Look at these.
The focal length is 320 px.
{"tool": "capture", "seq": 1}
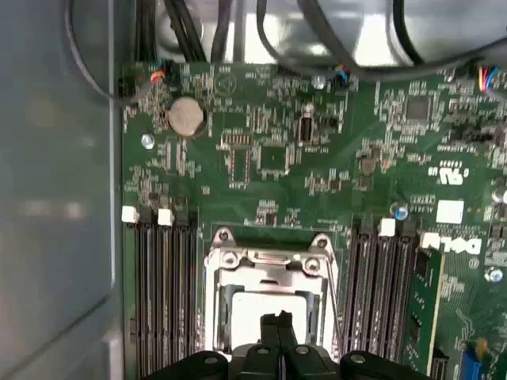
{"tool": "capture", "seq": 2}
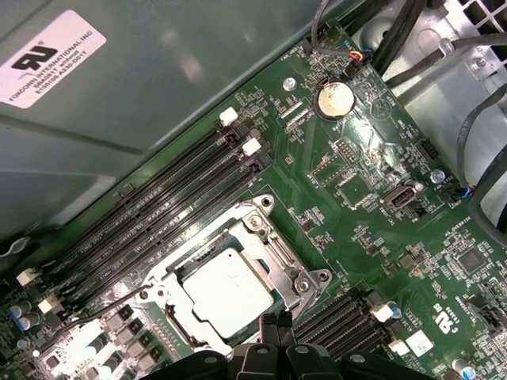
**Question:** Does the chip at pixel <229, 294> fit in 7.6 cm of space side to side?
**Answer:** yes

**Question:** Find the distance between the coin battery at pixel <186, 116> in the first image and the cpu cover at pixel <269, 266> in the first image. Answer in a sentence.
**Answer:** In the real scene, the coin battery at pixel <186, 116> in the first image and the cpu cover at pixel <269, 266> in the first image are separated by 9.4 cm, point to point.

